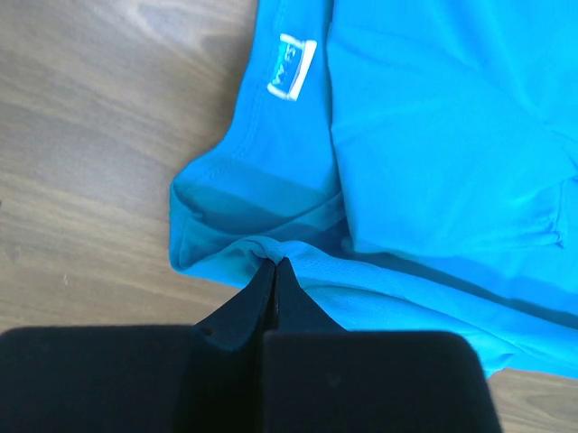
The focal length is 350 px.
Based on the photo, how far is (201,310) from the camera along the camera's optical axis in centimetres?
21.2

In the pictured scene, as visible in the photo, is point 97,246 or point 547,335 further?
point 547,335

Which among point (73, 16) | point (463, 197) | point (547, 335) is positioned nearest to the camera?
point (73, 16)

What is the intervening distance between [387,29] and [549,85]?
10.5 centimetres

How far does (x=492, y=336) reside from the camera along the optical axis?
0.246m

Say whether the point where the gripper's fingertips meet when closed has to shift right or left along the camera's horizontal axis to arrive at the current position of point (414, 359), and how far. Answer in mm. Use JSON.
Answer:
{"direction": "right", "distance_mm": 17}

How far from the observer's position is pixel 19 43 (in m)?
0.143

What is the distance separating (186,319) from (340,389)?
0.199 meters

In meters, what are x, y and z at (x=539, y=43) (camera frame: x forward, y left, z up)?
(0.188, -0.134, 0.096)

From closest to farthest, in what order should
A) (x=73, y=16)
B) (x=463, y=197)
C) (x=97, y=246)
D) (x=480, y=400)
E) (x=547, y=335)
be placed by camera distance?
(x=480, y=400), (x=73, y=16), (x=97, y=246), (x=463, y=197), (x=547, y=335)

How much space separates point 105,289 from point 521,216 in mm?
259

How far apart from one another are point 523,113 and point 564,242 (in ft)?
0.341

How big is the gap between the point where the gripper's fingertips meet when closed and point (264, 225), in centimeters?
4.7

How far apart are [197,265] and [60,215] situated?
71 millimetres

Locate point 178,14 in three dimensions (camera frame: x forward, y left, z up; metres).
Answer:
(0.150, 0.049, 0.089)

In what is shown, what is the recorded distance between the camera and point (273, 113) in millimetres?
171

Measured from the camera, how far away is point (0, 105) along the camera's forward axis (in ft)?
0.492

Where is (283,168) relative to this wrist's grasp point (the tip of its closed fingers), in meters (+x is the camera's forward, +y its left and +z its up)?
(0.034, -0.001, 0.044)

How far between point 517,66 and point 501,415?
30.4 centimetres

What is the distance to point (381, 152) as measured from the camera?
0.190 meters

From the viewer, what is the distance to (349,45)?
0.551 ft

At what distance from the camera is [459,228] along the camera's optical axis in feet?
0.716

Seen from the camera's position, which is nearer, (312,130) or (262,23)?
(262,23)

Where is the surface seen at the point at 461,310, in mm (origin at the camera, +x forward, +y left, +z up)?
(230, -111, -59)

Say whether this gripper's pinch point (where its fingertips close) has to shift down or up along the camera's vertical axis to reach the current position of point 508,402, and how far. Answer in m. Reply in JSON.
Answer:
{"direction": "down", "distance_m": 0.148}

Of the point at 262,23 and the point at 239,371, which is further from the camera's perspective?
the point at 262,23

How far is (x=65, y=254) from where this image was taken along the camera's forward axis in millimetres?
181
